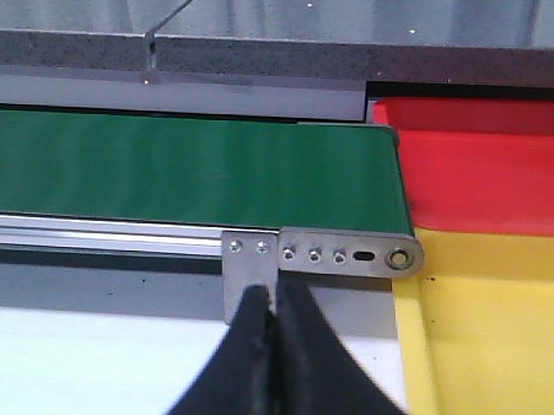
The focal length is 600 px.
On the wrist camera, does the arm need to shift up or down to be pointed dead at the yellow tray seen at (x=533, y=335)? down
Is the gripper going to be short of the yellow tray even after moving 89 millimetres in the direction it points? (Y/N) Y.
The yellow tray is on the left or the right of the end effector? right
